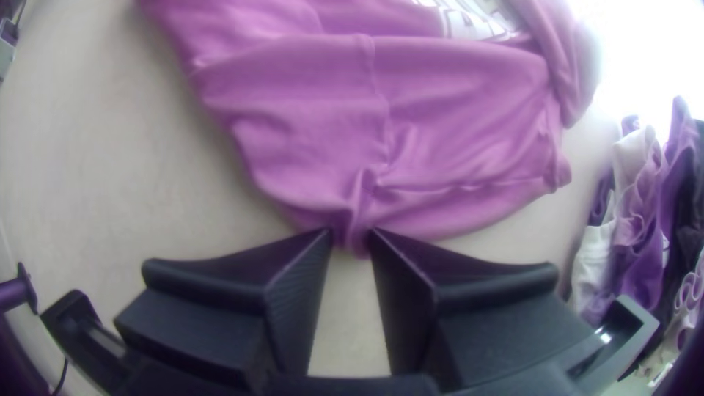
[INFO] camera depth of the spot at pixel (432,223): 12 cm
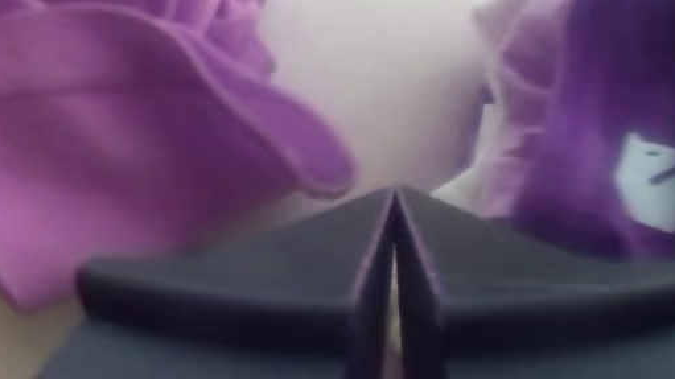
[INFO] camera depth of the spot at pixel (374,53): 21 cm
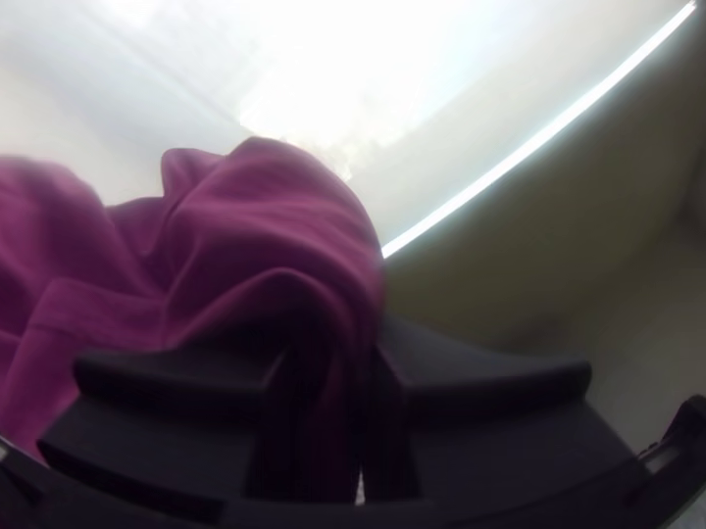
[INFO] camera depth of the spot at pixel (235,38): 28 cm
